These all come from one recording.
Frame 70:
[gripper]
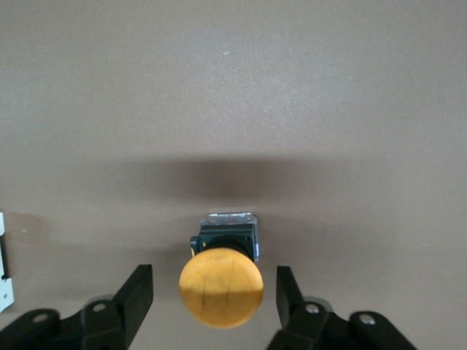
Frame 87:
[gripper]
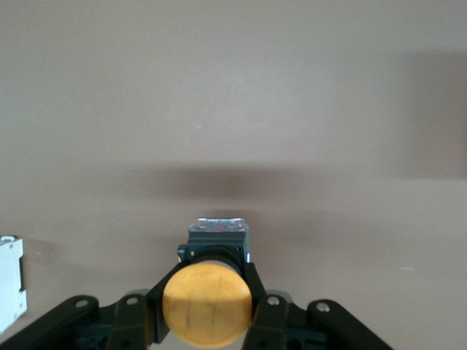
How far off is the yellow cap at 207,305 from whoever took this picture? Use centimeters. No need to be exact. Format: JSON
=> {"result_cm": 12}
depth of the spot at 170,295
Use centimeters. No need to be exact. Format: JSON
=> {"result_cm": 12}
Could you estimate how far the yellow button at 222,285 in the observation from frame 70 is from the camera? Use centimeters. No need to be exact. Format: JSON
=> {"result_cm": 13}
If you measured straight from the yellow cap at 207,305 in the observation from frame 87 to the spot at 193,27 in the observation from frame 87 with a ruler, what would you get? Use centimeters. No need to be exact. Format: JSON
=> {"result_cm": 22}
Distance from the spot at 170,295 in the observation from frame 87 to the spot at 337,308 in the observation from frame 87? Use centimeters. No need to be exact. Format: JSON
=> {"result_cm": 7}
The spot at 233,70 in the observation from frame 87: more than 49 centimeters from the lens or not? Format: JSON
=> {"result": false}
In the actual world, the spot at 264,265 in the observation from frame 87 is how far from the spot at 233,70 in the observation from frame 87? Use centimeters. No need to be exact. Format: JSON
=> {"result_cm": 18}
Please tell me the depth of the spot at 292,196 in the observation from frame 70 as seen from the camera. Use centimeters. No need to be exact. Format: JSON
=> {"result_cm": 20}
